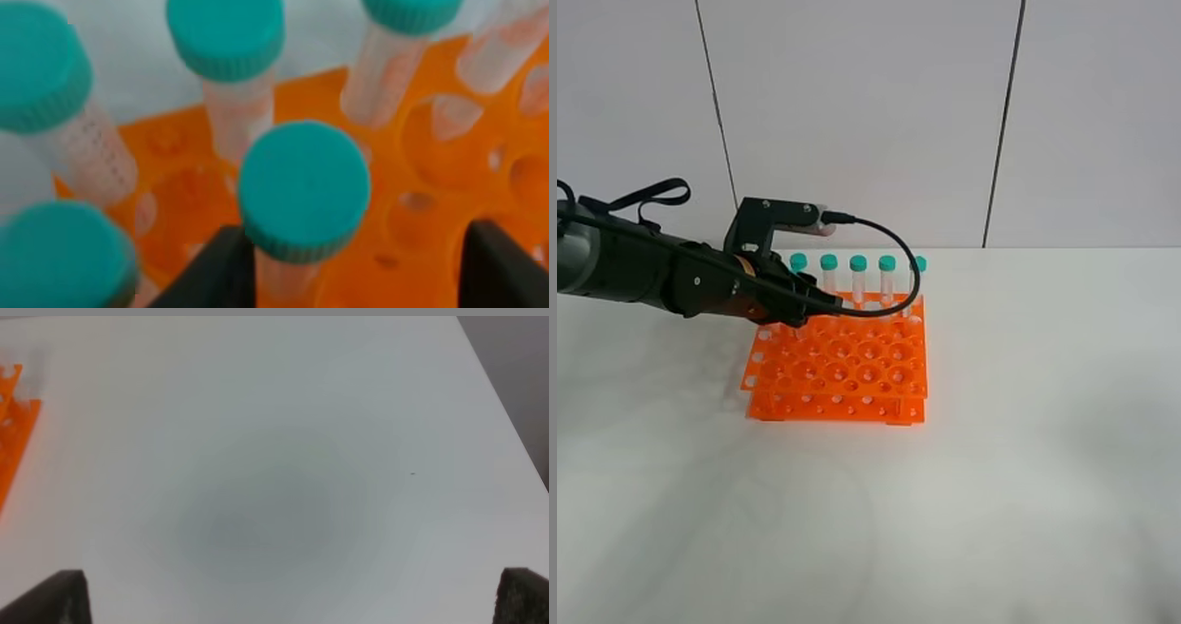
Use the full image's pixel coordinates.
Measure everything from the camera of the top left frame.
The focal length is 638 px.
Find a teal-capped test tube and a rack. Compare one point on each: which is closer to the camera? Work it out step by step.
Teal-capped test tube: at (302, 186), depth ≈ 8.9 cm
Rack: at (528, 173), depth ≈ 18.3 cm
Depths: 8.9 < 18.3
Closer to the camera: teal-capped test tube
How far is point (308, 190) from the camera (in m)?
0.089
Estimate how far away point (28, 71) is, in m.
0.099
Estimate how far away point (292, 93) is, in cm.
17.9
